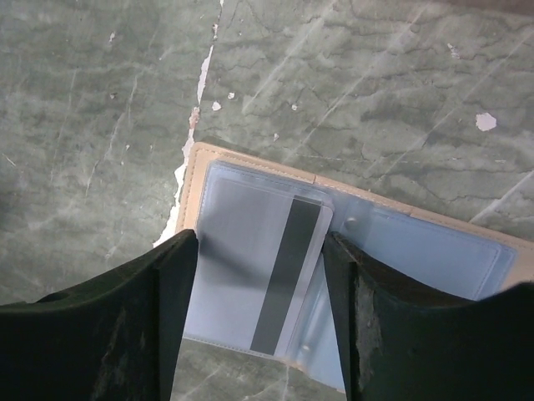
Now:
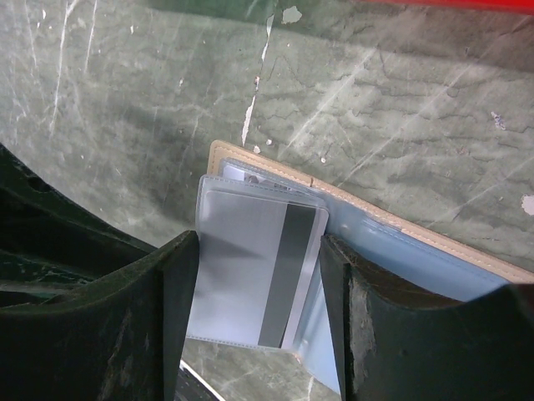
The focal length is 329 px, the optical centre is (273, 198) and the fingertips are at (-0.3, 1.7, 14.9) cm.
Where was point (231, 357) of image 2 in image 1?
[189, 362]
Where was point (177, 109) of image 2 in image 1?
[107, 70]
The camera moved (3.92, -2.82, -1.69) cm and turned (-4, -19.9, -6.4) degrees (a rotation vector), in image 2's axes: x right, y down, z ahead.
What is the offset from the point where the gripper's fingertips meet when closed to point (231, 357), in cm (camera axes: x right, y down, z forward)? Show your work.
Match in image 1: (189, 362)
Lens distortion: small
With the camera's turn undone = (189, 362) rotated by (4, 19.9, 6.4) degrees = (290, 326)
Disparity in x = 290 - 231 = 59 px
Pixels from centre = 290 - 273 = 17 px
Depth = (focal length × move right - pixels from centre × move ahead) / disparity = (329 × 3.92 - 17 × (-1.69)) / 59 = (1289.68 - (-28.73)) / 59 = 1318.41 / 59 = 22.3 cm
Right of the camera ≈ -2.9 cm
Down from the camera ≈ 11.0 cm
Offset = (right, down, depth) - fingertips = (-2.9, 11.0, 22.3) - (-0.3, 1.7, 14.9) = (-2.6, 9.3, 7.4) cm
Between the fingers? no
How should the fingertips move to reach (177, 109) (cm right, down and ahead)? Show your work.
Match in image 1: (107, 70)
Lens distortion: small
With the camera's turn undone = (107, 70) rotated by (4, 19.9, 6.4) degrees = (245, 46)
Disparity in x = 245 - 177 = 68 px
Pixels from centre = 245 - 273 = -28 px
Depth = (focal length × move right - pixels from centre × move ahead) / disparity = (329 × 3.92 - (-28) × (-1.69)) / 68 = (1289.68 - 47.32) / 68 = 1242.36 / 68 = 18.3 cm
Right of the camera = (x - centre x) × depth / focal length = (177 - 273) × 18.3 / 329 = -5.3 cm
Down from the camera = (y - centre y) × depth / focal length = (109 - 198) × 18.3 / 329 = -5.0 cm
Offset = (right, down, depth) - fingertips = (-5.3, -5.0, 18.3) - (-0.3, 1.7, 14.9) = (-5.0, -6.7, 3.4) cm
Between the fingers? no
